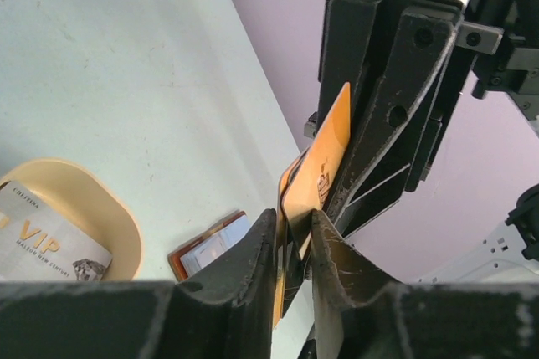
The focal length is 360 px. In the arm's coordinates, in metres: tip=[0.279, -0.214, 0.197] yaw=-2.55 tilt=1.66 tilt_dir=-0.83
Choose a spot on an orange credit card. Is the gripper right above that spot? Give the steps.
Orange credit card: at (309, 188)
Going straight down, the gripper lands at: (20, 331)
Offset right in the image ≈ -0.011 m, ignoring height (the point only appears right of the landing spot because of the viewpoint)
Offset up in the image ≈ -0.002 m
Image right, in the arm's axes = (cos(yaw), sin(yaw)) = (cos(-2.55), sin(-2.55)) = (-0.830, -0.558)
Image up, in the arm's axes = (-sin(yaw), cos(yaw)) = (0.558, -0.830)
Move = offset right × image right + offset up × image up = -0.011 × (-0.830, -0.558) + (-0.002) × (0.558, -0.830) = (0.008, 0.008) m
Target = tip + move = (0.279, -0.214) + (0.008, 0.008) = (0.287, -0.206) m
Length of the move = √(0.008² + 0.008²) = 0.011 m
Lined up (within 0.02 m)? 0.011 < 0.02, so yes
